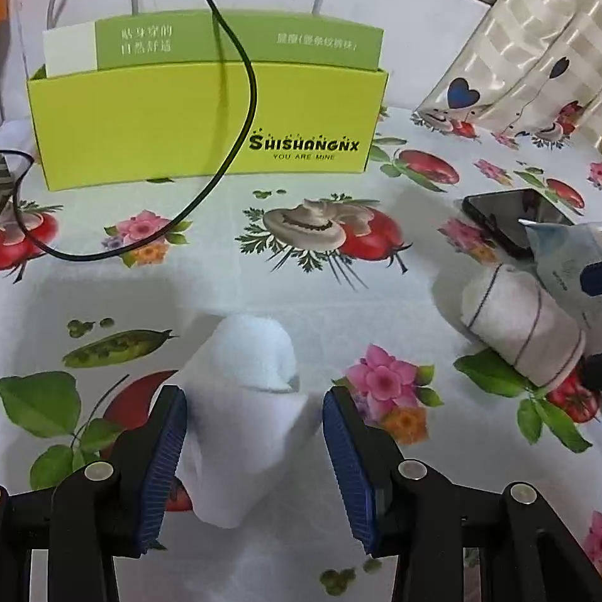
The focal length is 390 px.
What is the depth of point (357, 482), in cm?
7.8
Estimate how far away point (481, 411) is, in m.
0.17
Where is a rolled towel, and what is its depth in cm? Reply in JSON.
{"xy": [518, 323], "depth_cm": 17.1}
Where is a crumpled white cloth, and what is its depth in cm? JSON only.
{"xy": [246, 405], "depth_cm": 11.6}
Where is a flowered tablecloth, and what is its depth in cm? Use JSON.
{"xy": [317, 600], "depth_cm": 11.5}
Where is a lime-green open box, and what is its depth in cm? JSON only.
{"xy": [202, 128], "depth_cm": 26.2}
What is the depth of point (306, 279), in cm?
22.5
